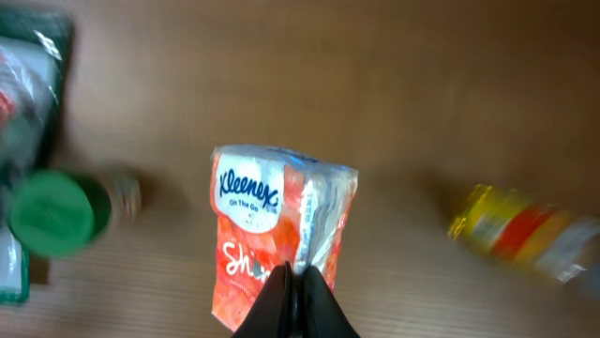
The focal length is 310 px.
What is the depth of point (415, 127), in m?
0.316
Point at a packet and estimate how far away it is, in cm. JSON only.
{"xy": [282, 193], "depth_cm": 9.1}
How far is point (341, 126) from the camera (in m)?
0.313
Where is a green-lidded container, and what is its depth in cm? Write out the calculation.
Position in the image: (59, 214)
Edge pixels: (54, 257), (65, 173)
Span in pixels = sqrt((65 - 54)^2 + (257 - 173)^2) = 85 px
Actual span ≈ 6.6 cm
Depth = focal length * actual span / span in pixels = 310 * 6.6 / 85 = 24.1 cm
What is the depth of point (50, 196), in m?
0.228
